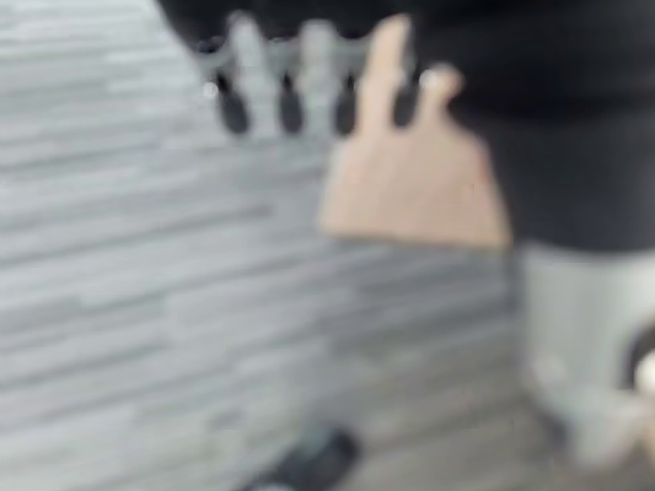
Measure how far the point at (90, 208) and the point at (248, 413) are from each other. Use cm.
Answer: approximately 42.9cm
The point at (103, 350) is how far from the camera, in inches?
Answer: approximately 20.6in
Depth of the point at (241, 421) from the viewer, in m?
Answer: approximately 0.486m
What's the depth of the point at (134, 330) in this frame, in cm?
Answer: approximately 53.8cm
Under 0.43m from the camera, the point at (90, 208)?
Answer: no
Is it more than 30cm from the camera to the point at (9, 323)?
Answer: yes
